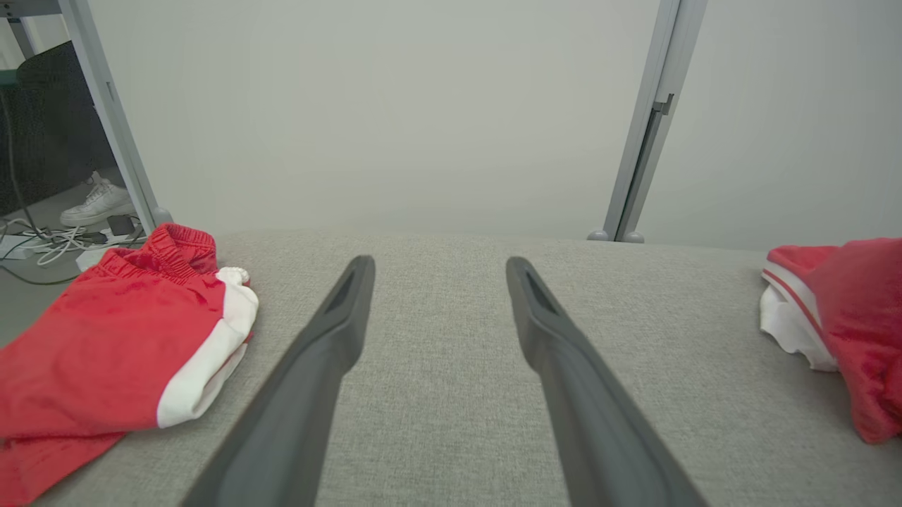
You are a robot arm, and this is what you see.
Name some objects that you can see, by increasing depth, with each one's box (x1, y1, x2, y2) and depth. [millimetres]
- white sneaker: [60, 172, 135, 227]; 1175 mm
- black power adapter: [107, 215, 135, 236]; 1184 mm

